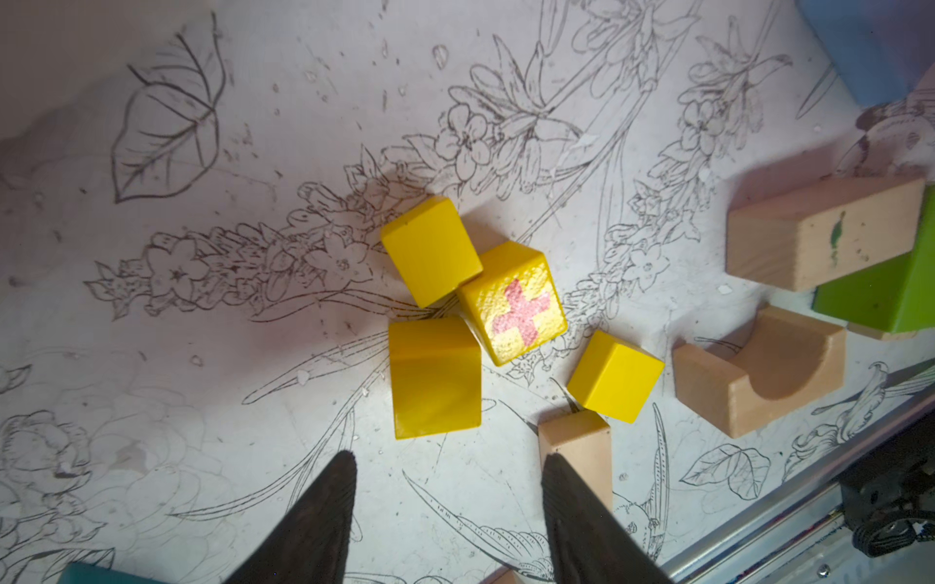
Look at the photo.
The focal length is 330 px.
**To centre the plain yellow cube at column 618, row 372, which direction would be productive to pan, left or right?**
right

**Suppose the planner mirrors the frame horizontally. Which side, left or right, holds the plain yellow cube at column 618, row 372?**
left

